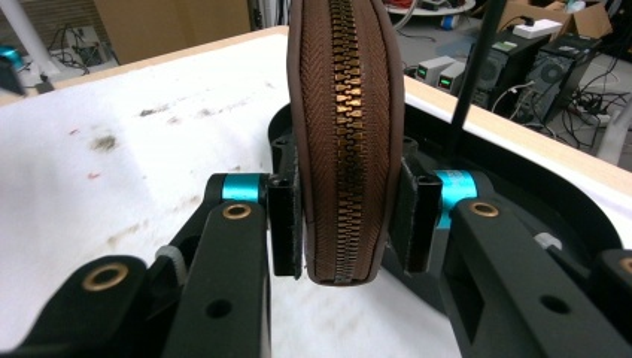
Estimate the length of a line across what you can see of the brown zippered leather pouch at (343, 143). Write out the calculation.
True size ≈ 2.9 cm
Edge pixels: (295, 143), (401, 143)
Size in the image = 401 - 295 = 106 px
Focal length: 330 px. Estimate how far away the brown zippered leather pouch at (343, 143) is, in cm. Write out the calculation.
Depth = focal length * true size / size in the image = 330 * 2.9 / 106 = 9.0 cm
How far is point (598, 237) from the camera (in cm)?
22.4
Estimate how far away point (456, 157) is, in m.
0.313
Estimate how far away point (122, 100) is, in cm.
41.7
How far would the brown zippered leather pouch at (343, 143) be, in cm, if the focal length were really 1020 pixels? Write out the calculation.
Depth = focal length * true size / size in the image = 1020 * 2.9 / 106 = 27.9 cm
